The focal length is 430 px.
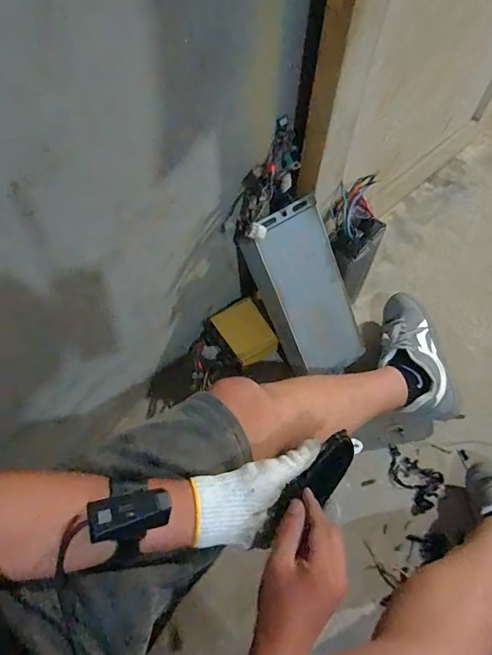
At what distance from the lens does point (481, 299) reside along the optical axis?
3.328 ft

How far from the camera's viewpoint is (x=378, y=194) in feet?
3.376

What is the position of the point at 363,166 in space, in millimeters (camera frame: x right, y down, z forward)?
(227, -312, 836)

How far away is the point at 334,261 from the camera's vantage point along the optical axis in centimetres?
77.5

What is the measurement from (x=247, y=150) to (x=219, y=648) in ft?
2.419

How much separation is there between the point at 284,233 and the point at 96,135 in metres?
0.378

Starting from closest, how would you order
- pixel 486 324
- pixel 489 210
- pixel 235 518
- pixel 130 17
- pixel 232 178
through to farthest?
pixel 130 17
pixel 235 518
pixel 232 178
pixel 486 324
pixel 489 210

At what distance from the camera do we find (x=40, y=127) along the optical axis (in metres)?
0.371

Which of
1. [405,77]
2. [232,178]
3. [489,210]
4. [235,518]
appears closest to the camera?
[235,518]

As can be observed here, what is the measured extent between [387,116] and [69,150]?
62.4 cm

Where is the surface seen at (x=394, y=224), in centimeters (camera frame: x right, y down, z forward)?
(37.5, -26.1, 109.6)

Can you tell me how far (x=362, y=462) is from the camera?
810 millimetres

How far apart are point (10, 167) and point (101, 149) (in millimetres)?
93

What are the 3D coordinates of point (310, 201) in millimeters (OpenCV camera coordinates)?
(111, -217, 744)

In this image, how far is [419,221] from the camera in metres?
1.106

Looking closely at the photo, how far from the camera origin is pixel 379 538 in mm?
750

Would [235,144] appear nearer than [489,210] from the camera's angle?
Yes

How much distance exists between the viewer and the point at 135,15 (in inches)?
13.54

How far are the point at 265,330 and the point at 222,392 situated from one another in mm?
322

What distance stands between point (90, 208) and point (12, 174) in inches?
3.83

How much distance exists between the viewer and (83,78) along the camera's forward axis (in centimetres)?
36.5

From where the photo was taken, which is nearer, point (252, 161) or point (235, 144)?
point (235, 144)

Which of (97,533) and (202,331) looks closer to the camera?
(97,533)
